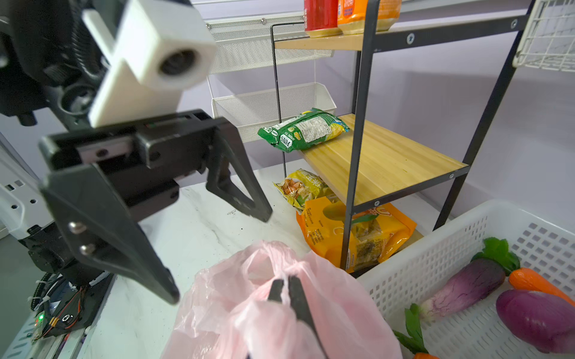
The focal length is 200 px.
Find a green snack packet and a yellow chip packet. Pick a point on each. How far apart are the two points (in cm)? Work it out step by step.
Green snack packet: pixel (314, 126), depth ≈ 39.3 cm
Yellow chip packet: pixel (382, 228), depth ≈ 34.0 cm
Gap in the image plane ≈ 20.3 cm
Depth gap = 39.3 − 34.0 = 5.3 cm
Straight-line distance = √(gap in the image plane² + depth gap²) = √(20.3² + 5.3²) = 21.0 cm
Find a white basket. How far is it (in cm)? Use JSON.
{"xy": [472, 334], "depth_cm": 27.2}
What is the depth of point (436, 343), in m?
0.269
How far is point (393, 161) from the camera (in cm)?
32.4
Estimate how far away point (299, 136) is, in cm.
37.8
